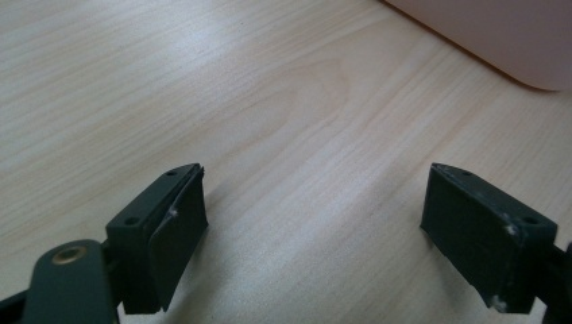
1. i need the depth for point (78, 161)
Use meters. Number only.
0.115
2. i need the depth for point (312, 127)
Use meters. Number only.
0.124
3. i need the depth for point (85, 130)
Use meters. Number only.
0.123
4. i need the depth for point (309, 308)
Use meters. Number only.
0.091
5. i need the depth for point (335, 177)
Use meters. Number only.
0.113
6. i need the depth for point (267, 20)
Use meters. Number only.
0.159
